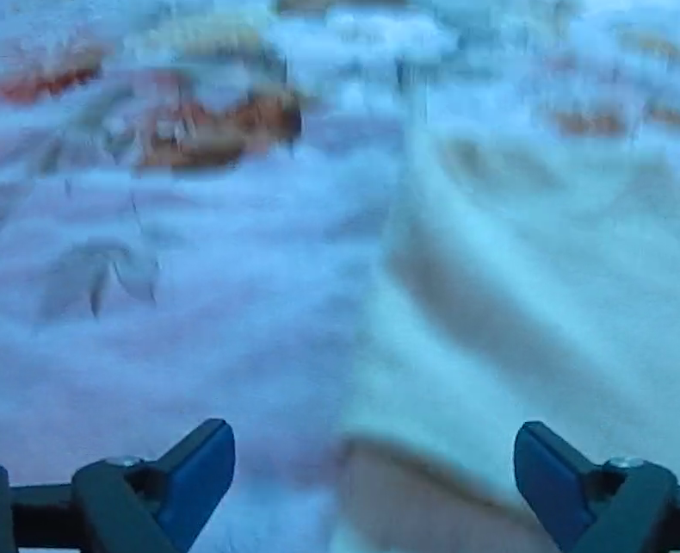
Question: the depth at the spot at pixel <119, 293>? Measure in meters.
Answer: I'd estimate 0.237 m.

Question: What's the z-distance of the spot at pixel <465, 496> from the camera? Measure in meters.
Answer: Close to 0.162 m.

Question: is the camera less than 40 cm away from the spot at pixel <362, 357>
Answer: yes

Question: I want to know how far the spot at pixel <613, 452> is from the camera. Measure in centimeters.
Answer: The depth is 17.1 cm.

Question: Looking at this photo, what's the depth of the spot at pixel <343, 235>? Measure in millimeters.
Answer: 260 mm or so.

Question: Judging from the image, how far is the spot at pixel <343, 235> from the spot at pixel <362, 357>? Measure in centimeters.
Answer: Best guess: 7.8 cm.

